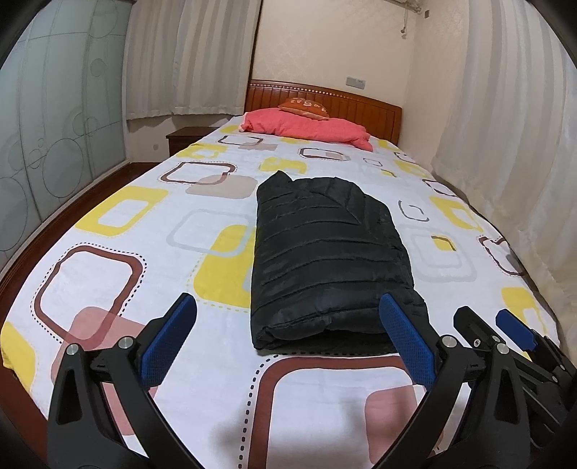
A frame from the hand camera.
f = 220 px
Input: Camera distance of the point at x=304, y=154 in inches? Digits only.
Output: 39.5
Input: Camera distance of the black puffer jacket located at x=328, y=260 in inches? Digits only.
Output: 10.9
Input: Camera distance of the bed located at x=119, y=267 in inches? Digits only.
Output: 12.7
